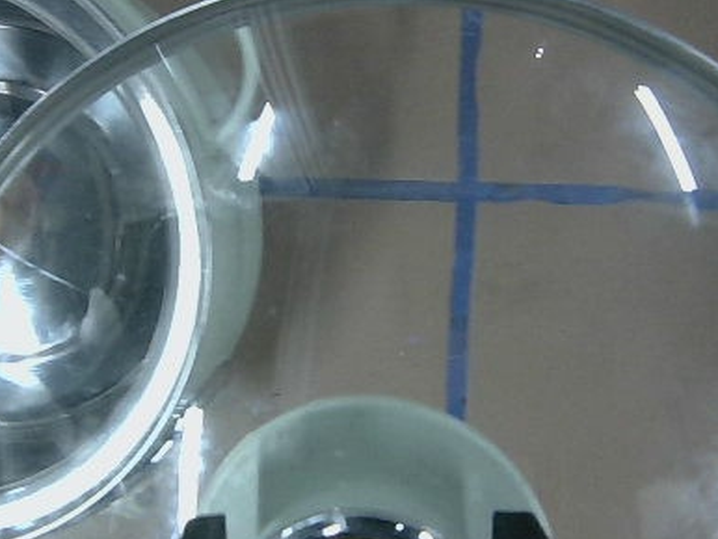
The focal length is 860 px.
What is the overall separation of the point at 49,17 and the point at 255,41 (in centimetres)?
12.4

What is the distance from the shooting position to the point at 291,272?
0.436 m

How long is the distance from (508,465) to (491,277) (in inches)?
10.58

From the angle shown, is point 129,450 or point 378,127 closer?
point 129,450

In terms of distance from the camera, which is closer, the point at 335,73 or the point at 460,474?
the point at 460,474

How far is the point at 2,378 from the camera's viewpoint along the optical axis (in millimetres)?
361

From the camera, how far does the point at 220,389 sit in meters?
0.450

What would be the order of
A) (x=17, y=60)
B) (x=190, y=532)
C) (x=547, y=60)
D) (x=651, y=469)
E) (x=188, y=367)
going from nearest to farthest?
(x=190, y=532), (x=188, y=367), (x=17, y=60), (x=547, y=60), (x=651, y=469)

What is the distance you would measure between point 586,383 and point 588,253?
0.216 feet

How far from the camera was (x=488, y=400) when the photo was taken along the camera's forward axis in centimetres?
44.4

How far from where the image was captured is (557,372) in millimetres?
441

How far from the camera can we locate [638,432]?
44.5 cm

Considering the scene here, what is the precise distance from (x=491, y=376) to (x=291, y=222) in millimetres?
128

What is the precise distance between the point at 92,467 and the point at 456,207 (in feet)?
0.690

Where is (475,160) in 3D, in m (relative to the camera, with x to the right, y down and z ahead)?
(0.057, -0.054, 0.425)

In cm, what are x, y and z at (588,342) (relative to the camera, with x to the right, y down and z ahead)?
(11.4, 3.6, 43.8)

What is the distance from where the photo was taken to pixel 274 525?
0.149 metres

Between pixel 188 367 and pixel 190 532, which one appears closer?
pixel 190 532

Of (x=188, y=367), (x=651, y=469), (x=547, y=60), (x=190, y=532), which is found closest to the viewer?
(x=190, y=532)

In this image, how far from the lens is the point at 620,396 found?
1.451ft

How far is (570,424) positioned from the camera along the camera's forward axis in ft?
1.460

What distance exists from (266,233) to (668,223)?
0.648 feet

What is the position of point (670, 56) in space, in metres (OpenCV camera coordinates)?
(0.068, -0.047, 0.191)
